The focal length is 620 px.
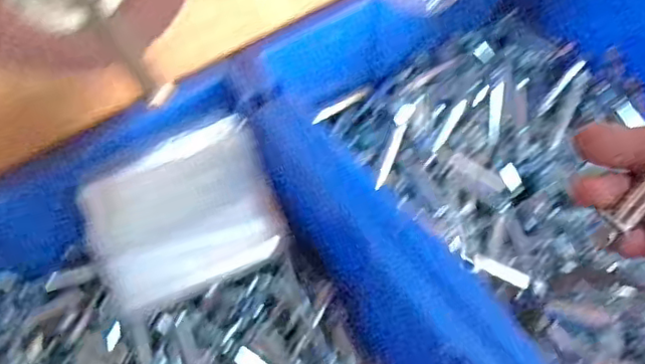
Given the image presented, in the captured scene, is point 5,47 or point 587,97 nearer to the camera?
point 5,47

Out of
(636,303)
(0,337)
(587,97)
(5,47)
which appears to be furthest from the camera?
(587,97)

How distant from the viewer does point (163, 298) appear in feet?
1.363

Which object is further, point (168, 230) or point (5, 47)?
point (168, 230)

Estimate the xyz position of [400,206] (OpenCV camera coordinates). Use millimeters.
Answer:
(58, 18, 465)

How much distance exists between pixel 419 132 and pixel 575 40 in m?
0.164

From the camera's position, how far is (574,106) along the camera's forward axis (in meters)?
0.511

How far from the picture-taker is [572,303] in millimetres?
446

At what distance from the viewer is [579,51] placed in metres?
0.523

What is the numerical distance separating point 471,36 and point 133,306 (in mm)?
357

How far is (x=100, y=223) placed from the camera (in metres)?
0.400

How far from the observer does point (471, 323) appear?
0.426m

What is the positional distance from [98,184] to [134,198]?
0.024 m

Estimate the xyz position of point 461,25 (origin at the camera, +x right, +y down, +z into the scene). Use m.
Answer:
(0.120, -0.135, 0.537)

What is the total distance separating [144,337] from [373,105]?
0.250 meters

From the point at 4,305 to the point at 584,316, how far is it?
0.394 meters

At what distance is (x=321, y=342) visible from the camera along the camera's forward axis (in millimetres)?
405

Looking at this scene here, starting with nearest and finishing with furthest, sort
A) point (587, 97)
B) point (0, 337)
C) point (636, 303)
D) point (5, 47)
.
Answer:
point (5, 47) < point (0, 337) < point (636, 303) < point (587, 97)

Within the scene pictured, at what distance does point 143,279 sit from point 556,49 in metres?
0.387

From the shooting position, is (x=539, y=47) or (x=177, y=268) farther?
(x=539, y=47)

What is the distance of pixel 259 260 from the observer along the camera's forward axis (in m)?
0.433

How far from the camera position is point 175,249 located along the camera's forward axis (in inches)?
16.51

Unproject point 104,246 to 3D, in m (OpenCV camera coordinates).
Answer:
(-0.141, 0.042, 0.404)
